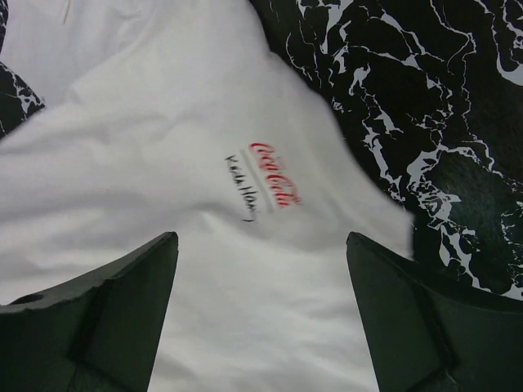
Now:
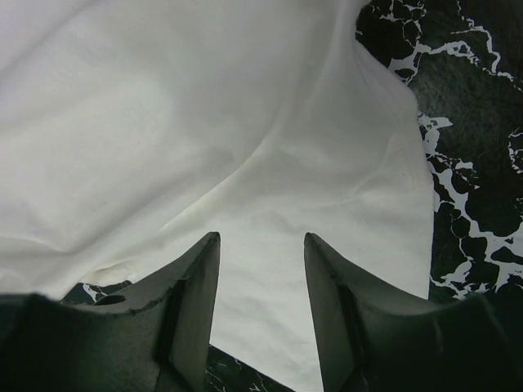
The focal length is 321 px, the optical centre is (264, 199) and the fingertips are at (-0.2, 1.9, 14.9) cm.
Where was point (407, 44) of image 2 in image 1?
[432, 143]
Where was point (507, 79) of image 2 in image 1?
[499, 176]
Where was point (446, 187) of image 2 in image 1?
[455, 247]
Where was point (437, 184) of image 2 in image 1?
[448, 243]
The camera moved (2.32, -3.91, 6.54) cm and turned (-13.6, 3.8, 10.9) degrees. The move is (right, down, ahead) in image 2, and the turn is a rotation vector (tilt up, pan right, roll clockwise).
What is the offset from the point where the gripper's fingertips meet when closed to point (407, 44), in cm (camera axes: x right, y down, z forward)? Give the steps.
In image 1: (432, 143)
Lens distortion: small
With the camera's turn undone = (432, 143) rotated by (13.6, -3.8, -10.9) degrees = (397, 32)
Shift in y = 32 − 44 = -12 px
Pixels from centre = 32 − 199 = -167 px
Depth = (focal length × move down − pixels from centre × move ahead) ÷ shift = (321 × (-3.91) − (-167) × 6.54) ÷ (-12) = (-1255.11 − (-1092.18)) ÷ (-12) = -162.93 ÷ (-12) = 13.6 cm
Right of the camera = (x − centre x) × depth ÷ focal length = (407 − 264) × 13.6 ÷ 321 = 6.1 cm
Down from the camera = (y − centre y) × depth ÷ focal length = (44 − 199) × 13.6 ÷ 321 = -6.6 cm
Offset = (right, down, depth) − fingertips = (6.1, -6.6, 13.6) − (-0.2, 1.9, 14.9) = (6.3, -8.5, -1.3) cm
Would the fingertips close on that exact spot? no
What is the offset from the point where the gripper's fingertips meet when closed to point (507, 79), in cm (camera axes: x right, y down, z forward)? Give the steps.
In image 1: (499, 176)
Lens distortion: small
With the camera's turn undone = (499, 176) rotated by (13.6, -3.8, -10.9) degrees = (465, 56)
Shift in x = 465 − 507 = -42 px
Pixels from centre = 465 − 264 = 201 px
Depth = (focal length × move right − pixels from centre × move ahead) ÷ shift = (321 × 2.32 − 201 × 6.54) ÷ (-42) = (744.72 − 1314.54) ÷ (-42) = -569.82 ÷ (-42) = 13.6 cm
Right of the camera = (x − centre x) × depth ÷ focal length = (507 − 264) × 13.6 ÷ 321 = 10.3 cm
Down from the camera = (y − centre y) × depth ÷ focal length = (79 − 199) × 13.6 ÷ 321 = -5.1 cm
Offset = (right, down, depth) − fingertips = (10.3, -5.1, 13.6) − (-0.2, 1.9, 14.9) = (10.5, -7.0, -1.3) cm
Would the fingertips close on that exact spot? no
